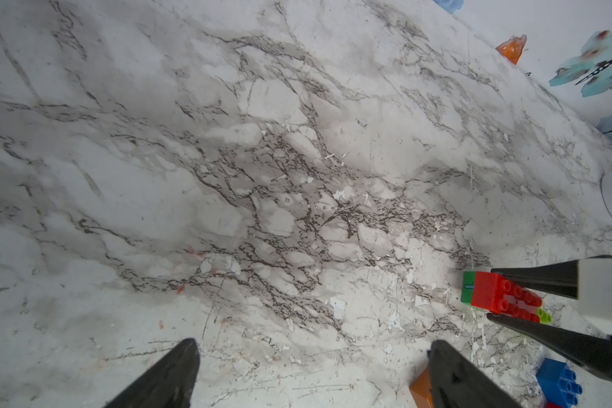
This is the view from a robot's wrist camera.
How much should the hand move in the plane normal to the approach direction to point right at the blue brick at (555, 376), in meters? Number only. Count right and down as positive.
0.269, 0.178
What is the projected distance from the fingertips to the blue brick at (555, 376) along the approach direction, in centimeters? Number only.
9.4
